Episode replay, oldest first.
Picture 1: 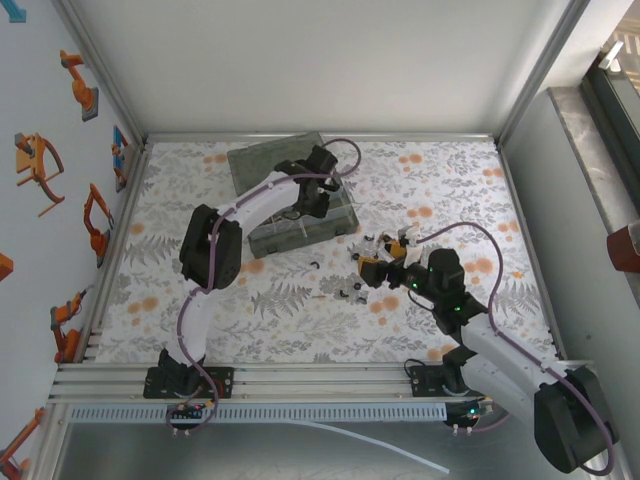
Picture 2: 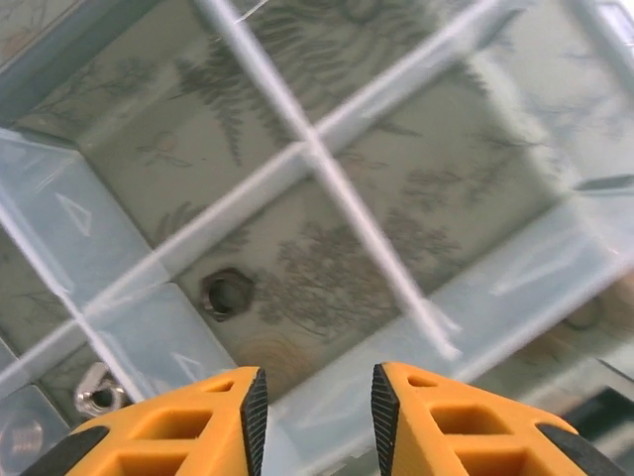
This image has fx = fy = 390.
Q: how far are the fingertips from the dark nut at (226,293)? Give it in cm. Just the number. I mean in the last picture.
7.0
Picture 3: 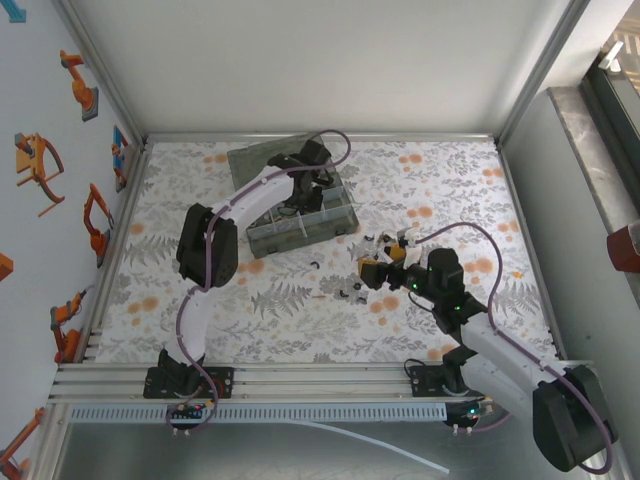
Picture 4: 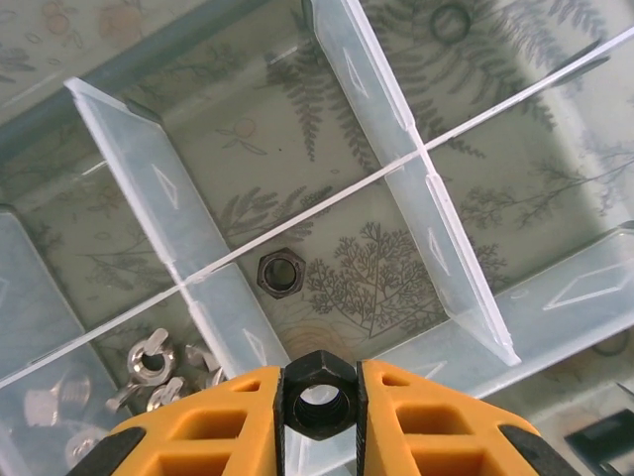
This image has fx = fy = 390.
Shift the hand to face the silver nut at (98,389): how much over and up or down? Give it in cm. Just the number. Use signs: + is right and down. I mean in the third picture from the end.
-8.5, +4.6
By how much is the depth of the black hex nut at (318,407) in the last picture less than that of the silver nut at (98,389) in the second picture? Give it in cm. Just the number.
5.3
